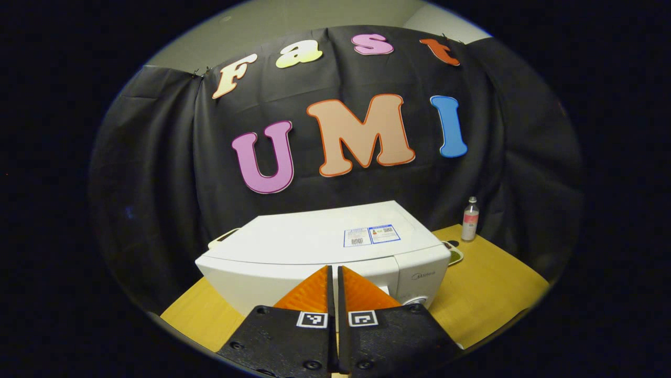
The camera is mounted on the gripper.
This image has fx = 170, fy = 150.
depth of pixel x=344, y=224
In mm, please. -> 290 mm.
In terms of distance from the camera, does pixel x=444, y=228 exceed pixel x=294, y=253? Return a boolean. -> True
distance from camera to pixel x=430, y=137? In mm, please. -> 524 mm.
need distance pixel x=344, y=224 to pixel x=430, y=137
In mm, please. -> 507 mm.
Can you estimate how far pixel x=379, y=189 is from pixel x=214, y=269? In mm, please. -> 548 mm.
